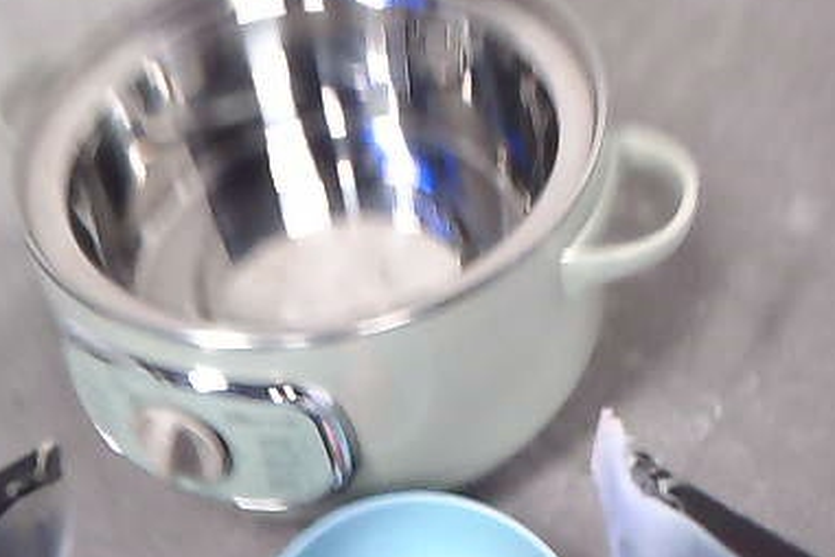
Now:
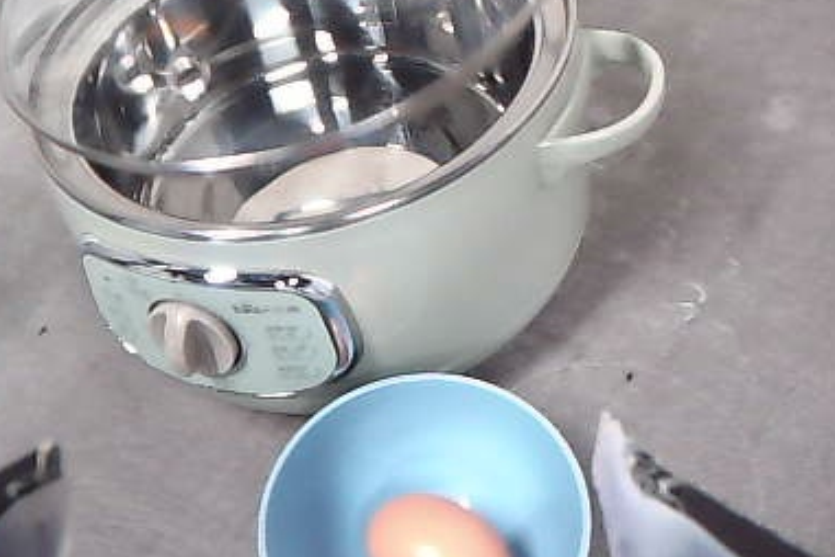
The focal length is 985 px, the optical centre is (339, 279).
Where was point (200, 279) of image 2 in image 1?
[189, 384]
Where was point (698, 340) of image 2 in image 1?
[712, 461]
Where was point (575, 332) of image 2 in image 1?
[582, 442]
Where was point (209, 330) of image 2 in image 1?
[197, 438]
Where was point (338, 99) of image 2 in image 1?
[345, 175]
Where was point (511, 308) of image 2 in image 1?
[520, 422]
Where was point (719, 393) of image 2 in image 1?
hidden
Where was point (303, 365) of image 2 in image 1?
[296, 478]
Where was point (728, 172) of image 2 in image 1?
[748, 275]
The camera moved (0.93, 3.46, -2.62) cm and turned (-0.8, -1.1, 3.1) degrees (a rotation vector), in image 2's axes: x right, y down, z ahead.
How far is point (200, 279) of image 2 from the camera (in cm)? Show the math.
In image 1: (189, 384)
Lens distortion: small
Without the rotation = (189, 384) rotated by (0.8, 1.1, -3.1) degrees = (214, 377)
Parallax in y = 377 - 279 = 98 px
Pixels from centre = 377 - 279 = 98 px
Depth = (focal length * move down - pixels from centre * move ahead) / parallax = (985 * 3.46 - 98 * (-2.62)) / 98 = (3408.1 - (-256.76)) / 98 = 3664.86 / 98 = 37.4 cm
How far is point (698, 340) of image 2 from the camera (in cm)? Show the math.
In image 1: (712, 461)
Lens distortion: small
Without the rotation = (712, 461) rotated by (0.8, 1.1, -3.1) degrees = (742, 427)
Parallax in y = 427 - 340 = 87 px
Pixels from centre = 427 - 279 = 148 px
Depth = (focal length * move down - pixels from centre * move ahead) / parallax = (985 * 3.46 - 148 * (-2.62)) / 87 = (3408.1 - (-387.76)) / 87 = 3795.86 / 87 = 43.6 cm
